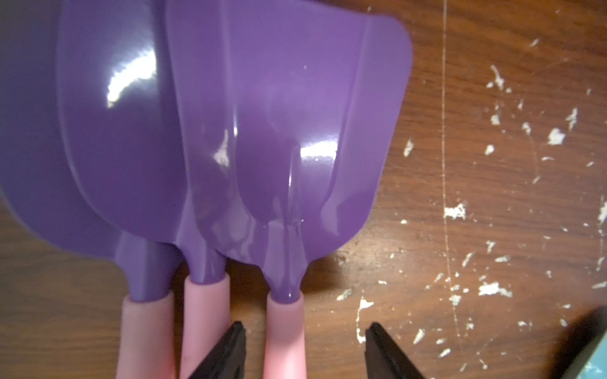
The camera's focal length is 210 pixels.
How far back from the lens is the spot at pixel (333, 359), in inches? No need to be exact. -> About 5 in from the camera.
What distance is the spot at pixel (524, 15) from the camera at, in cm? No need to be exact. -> 9 cm or so.
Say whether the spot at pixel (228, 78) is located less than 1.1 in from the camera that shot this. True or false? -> false
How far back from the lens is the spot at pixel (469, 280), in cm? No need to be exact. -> It's roughly 13 cm from the lens.
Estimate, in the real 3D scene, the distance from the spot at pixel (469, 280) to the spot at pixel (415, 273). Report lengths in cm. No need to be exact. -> They're about 4 cm apart.
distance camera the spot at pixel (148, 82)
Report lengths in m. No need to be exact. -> Roughly 0.07 m.
